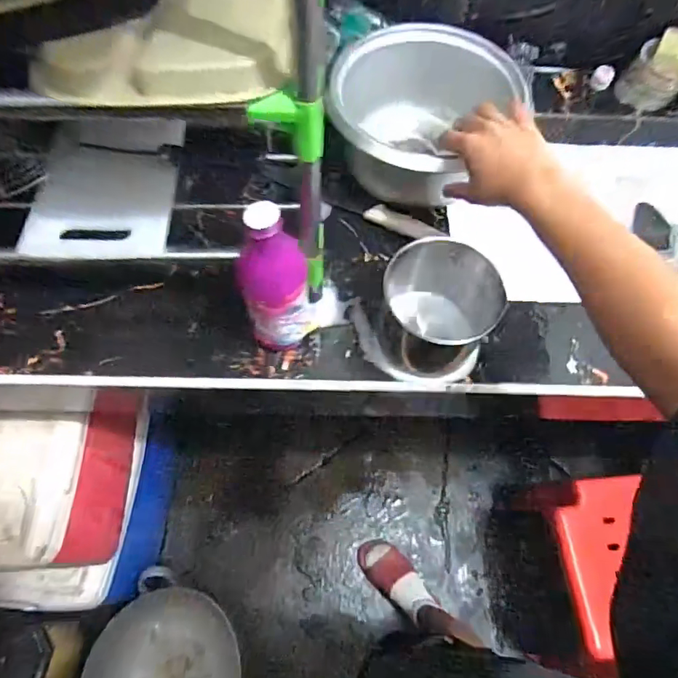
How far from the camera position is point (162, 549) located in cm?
129.0

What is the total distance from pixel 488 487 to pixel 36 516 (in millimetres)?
1136

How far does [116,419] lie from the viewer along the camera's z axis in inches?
38.50

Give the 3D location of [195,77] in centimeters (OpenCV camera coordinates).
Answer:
(-10.5, -19.1, 35.4)

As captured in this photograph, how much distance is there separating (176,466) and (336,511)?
0.469 metres

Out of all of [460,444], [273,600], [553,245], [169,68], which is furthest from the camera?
[460,444]

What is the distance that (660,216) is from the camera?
0.765m

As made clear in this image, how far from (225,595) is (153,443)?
45.2 cm

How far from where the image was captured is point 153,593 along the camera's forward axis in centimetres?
114.9

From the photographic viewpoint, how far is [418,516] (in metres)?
1.373

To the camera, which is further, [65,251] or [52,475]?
[52,475]

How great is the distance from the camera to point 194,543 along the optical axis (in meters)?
1.324

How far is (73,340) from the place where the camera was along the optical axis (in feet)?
1.931

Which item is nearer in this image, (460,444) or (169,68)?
(169,68)

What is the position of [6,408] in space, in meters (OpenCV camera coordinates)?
(-0.493, 0.103, 0.720)

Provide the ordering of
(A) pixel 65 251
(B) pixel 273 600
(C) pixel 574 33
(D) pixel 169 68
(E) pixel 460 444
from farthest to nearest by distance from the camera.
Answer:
(E) pixel 460 444 > (B) pixel 273 600 > (C) pixel 574 33 > (A) pixel 65 251 > (D) pixel 169 68

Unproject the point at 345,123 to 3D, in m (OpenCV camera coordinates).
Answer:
(0.008, -0.254, 0.571)

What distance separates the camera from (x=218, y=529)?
1354mm

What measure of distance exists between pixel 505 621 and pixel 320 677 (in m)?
0.499

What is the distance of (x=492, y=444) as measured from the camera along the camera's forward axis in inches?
56.95

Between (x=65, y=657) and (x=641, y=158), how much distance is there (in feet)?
4.961

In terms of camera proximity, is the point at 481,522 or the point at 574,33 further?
the point at 481,522

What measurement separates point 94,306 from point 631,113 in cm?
85.4
